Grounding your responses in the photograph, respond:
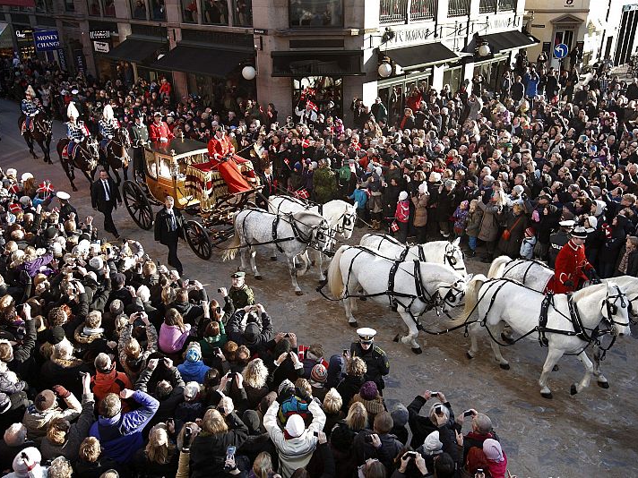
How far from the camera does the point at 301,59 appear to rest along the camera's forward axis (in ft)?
64.7

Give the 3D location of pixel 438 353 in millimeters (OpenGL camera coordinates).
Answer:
(1948, -1859, -8845)

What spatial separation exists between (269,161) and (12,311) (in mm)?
9244

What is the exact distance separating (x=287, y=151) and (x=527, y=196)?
665cm

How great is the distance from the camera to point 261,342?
22.9ft

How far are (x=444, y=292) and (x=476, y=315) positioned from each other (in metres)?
0.66

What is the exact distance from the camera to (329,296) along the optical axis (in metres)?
10.7

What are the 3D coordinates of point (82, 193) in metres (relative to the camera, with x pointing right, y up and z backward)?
(-7.10, 1.36, -16.47)

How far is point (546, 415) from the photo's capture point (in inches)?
291

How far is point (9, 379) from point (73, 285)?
2.22 metres

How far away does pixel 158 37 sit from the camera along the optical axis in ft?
81.9

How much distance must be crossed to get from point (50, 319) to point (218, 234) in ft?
19.0

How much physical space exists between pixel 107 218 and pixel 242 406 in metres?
8.77

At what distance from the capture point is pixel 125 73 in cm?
2846

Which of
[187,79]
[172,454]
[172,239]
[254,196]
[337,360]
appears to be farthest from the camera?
[187,79]

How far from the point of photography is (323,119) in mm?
19374

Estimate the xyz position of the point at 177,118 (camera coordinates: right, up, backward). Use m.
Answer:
(-5.28, 4.51, -20.45)

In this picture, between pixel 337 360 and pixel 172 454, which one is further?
pixel 337 360

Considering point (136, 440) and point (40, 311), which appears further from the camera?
point (40, 311)

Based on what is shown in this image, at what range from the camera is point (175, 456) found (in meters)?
5.16

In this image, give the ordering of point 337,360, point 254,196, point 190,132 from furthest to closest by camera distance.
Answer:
point 190,132
point 254,196
point 337,360

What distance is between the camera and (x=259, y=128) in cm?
1771
